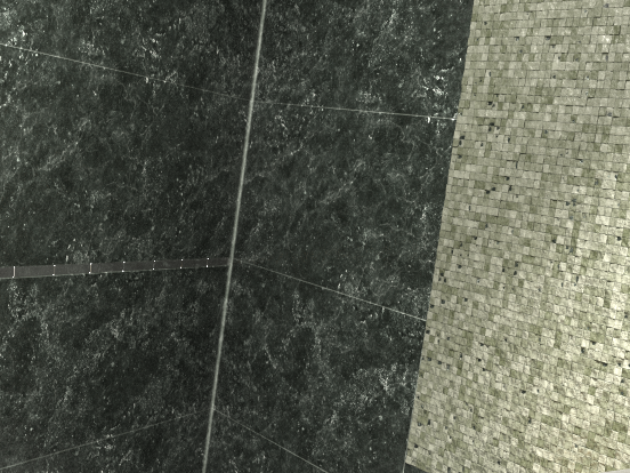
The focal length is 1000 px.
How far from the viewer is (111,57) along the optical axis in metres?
2.84

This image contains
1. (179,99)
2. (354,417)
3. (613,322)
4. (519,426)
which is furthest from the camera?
(179,99)

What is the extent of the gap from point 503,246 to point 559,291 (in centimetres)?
22

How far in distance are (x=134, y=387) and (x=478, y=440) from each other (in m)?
1.18

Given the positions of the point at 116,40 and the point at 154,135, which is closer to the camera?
the point at 116,40

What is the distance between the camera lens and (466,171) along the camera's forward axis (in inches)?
103

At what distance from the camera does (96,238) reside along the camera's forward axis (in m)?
2.90

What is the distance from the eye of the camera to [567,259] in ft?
7.62

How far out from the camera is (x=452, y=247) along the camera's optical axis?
264 centimetres

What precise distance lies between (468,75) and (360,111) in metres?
0.46

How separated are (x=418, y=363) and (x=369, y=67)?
897 mm

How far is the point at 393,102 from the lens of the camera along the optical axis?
2892 mm

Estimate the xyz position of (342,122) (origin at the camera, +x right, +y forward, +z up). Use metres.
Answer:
(0.09, 3.08, 0.35)

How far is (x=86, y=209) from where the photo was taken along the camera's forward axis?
2.84m

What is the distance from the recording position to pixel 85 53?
2.74 m

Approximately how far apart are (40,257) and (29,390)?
366 mm

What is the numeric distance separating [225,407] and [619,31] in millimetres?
1938

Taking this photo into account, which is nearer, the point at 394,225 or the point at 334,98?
the point at 394,225

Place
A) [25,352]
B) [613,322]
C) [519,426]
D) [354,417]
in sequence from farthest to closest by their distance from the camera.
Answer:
[354,417] > [25,352] > [519,426] > [613,322]

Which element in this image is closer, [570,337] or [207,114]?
[570,337]

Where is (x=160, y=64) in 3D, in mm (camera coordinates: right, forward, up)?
(-454, 3032, 506)

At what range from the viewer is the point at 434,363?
2.68 metres

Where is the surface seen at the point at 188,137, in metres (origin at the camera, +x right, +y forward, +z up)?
(-0.40, 3.21, 0.31)
